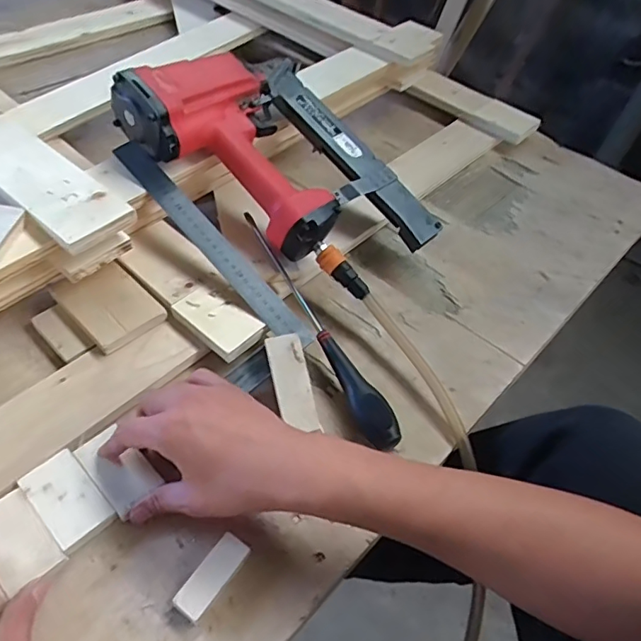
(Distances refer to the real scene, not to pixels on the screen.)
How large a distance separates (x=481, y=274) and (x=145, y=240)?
39.0 cm

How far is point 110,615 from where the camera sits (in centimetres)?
37.8

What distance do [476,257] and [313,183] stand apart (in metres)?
0.253

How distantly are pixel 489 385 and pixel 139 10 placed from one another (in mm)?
974

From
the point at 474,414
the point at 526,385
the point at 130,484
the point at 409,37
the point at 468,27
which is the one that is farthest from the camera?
the point at 468,27

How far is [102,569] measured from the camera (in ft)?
1.303

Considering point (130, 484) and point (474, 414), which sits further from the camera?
point (474, 414)

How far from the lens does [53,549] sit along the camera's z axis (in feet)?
1.284

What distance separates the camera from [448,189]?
29.51 inches

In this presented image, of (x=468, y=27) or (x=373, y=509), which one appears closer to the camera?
(x=373, y=509)

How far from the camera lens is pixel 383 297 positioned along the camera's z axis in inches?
23.72

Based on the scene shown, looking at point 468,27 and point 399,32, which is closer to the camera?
point 399,32

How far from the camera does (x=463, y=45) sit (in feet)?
7.895

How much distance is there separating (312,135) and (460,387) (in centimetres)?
34.1

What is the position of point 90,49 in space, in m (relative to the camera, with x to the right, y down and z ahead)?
(-0.394, -0.466, 0.909)

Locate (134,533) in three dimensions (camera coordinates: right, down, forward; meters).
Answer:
(-0.145, 0.165, 0.412)

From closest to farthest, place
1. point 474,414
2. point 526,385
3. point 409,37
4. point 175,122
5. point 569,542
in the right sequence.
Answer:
point 569,542
point 474,414
point 175,122
point 409,37
point 526,385

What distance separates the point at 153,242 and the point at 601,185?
60.4 centimetres

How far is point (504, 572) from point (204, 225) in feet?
1.349

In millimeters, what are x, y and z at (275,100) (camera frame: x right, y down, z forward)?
(-55, -270, 649)

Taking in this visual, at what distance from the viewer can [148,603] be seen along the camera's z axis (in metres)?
0.384

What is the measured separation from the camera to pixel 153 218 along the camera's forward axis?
1.971 ft

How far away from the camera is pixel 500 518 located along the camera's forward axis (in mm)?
334
